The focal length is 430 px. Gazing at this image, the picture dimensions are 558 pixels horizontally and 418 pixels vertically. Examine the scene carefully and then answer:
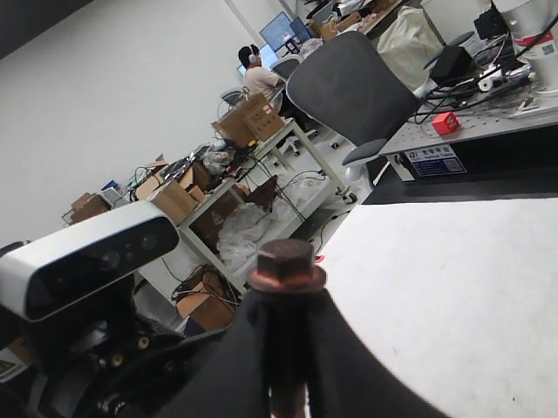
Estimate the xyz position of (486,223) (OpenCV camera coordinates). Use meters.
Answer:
(0.303, 0.044, 0.641)

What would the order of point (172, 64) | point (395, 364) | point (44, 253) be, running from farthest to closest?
point (172, 64)
point (395, 364)
point (44, 253)

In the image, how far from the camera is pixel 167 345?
7.34 inches

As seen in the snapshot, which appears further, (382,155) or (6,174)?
(6,174)

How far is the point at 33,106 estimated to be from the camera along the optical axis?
3938 mm

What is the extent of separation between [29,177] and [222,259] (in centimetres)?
224.7

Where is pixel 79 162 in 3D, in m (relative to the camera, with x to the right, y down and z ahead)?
(-1.925, -0.301, 4.101)

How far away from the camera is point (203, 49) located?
4675 mm

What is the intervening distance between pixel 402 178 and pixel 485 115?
9.47 inches

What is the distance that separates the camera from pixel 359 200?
114.31 inches

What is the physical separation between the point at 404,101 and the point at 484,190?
47.93 inches

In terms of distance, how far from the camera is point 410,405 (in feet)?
0.213

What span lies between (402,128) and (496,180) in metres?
0.344

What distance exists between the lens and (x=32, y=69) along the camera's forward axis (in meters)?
3.944

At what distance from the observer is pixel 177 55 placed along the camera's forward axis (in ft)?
14.899

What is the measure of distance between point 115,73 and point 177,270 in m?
2.370

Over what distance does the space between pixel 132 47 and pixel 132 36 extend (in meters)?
0.112

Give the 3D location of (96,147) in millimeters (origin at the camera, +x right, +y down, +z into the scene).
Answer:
(-1798, -449, 4168)

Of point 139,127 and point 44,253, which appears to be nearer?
point 44,253

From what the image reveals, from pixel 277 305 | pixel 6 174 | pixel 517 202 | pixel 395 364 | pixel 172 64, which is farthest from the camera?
pixel 172 64

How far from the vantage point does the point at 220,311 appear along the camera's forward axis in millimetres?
2739

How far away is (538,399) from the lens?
0.394 meters

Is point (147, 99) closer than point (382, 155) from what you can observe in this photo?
No
